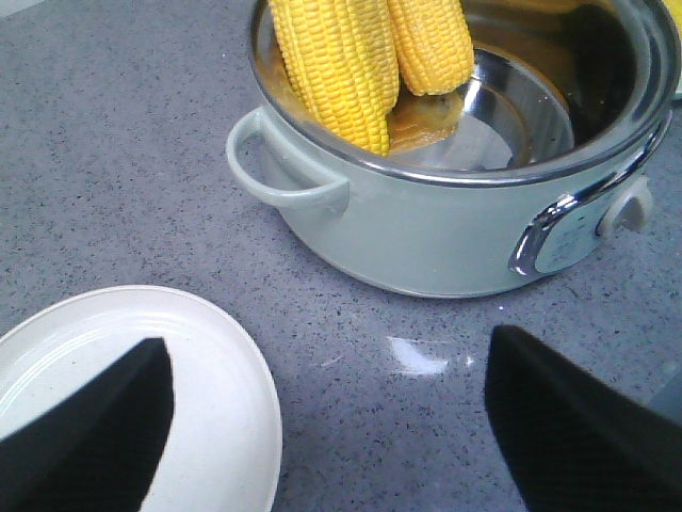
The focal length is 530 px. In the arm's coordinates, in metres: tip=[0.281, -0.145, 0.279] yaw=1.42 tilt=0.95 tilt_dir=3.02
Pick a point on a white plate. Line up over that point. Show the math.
White plate: pixel (221, 459)
Going straight down, the gripper lands at: (334, 489)
Offset right in the picture ≈ -0.063 m
Offset up in the picture ≈ 0.015 m
Picture right, in the arm's axes = (cos(yaw), sin(yaw)) = (cos(1.42), sin(1.42)) = (0.150, 0.989)
Picture up, in the arm's axes = (-sin(yaw), cos(yaw)) = (-0.989, 0.150)
Move = offset right * picture right + offset up * picture up = -0.063 * (0.150, 0.989) + 0.015 * (-0.989, 0.150) = (-0.024, -0.060) m
Goal = tip + move = (0.281, -0.145) + (-0.024, -0.060) = (0.257, -0.205) m
Length of the move = sqrt((-0.024)^2 + (-0.060)^2) = 0.065 m
Lined up already (within 0.02 m)? 0.065 >= 0.02, so no
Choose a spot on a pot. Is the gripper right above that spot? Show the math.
Pot: pixel (482, 212)
Going straight down, the gripper lands at: (334, 489)
Offset right in the picture ≈ 0.072 m
Offset up in the picture ≈ 0.107 m
Picture right, in the arm's axes = (cos(yaw), sin(yaw)) = (cos(1.42), sin(1.42)) = (0.150, 0.989)
Picture up, in the arm's axes = (-sin(yaw), cos(yaw)) = (-0.989, 0.150)
Move = offset right * picture right + offset up * picture up = 0.072 * (0.150, 0.989) + 0.107 * (-0.989, 0.150) = (-0.095, 0.087) m
Goal = tip + move = (0.281, -0.145) + (-0.095, 0.087) = (0.186, -0.058) m
Length of the move = sqrt((-0.095)^2 + 0.087^2) = 0.129 m
Lined up (within 0.02 m)? 0.129 >= 0.02, so no
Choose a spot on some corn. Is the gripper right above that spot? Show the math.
Corn: pixel (432, 37)
Going straight down, the gripper lands at: (334, 489)
Offset right in the picture ≈ 0.065 m
Offset up in the picture ≈ 0.253 m
Picture right, in the arm's axes = (cos(yaw), sin(yaw)) = (cos(1.42), sin(1.42)) = (0.150, 0.989)
Picture up, in the arm's axes = (-sin(yaw), cos(yaw)) = (-0.989, 0.150)
Move = offset right * picture right + offset up * picture up = 0.065 * (0.150, 0.989) + 0.253 * (-0.989, 0.150) = (-0.240, 0.102) m
Goal = tip + move = (0.281, -0.145) + (-0.240, 0.102) = (0.041, -0.043) m
Length of the move = sqrt((-0.240)^2 + 0.102^2) = 0.261 m
Lined up (within 0.02 m)? 0.261 >= 0.02, so no
